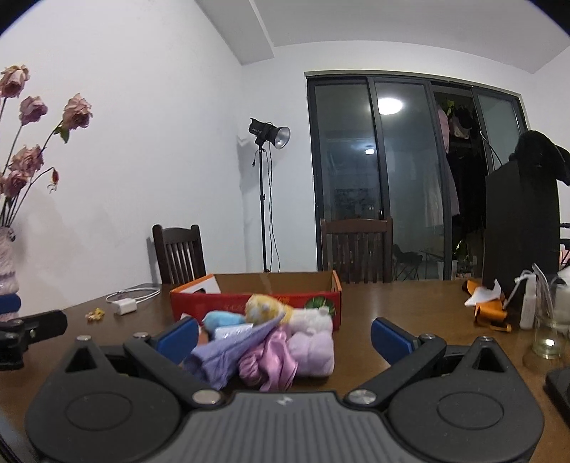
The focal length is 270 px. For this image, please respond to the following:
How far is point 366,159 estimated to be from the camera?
2.099 m

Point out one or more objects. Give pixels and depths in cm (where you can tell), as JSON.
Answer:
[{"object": "lavender cloth", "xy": [228, 350], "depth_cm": 26.2}, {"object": "glass jar", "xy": [550, 331]}, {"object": "pale purple plush", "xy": [309, 350], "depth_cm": 28.9}, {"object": "pink satin scrunchie", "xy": [269, 359], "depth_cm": 27.0}, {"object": "red cardboard box", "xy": [230, 301], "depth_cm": 46.6}, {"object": "blue plush", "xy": [222, 320], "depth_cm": 39.6}]

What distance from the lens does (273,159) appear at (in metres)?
2.110

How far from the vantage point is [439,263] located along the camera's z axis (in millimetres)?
2081

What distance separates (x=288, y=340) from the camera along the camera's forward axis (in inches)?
12.63

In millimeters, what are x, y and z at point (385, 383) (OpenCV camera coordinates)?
(27, 34, 61)

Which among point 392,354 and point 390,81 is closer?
point 392,354

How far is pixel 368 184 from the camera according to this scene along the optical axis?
2125mm

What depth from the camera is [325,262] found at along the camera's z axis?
4.848ft

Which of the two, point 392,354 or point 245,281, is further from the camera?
point 245,281

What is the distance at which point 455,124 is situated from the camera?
92.36 inches

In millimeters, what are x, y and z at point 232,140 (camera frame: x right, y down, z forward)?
(-430, -936, 1946)

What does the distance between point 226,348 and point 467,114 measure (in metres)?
3.385

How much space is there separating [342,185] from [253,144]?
33.11 inches

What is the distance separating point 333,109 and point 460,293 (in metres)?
2.070

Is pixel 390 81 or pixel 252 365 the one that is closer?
pixel 252 365

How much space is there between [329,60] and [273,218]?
157.9 centimetres

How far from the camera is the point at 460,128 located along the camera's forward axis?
2.348 meters
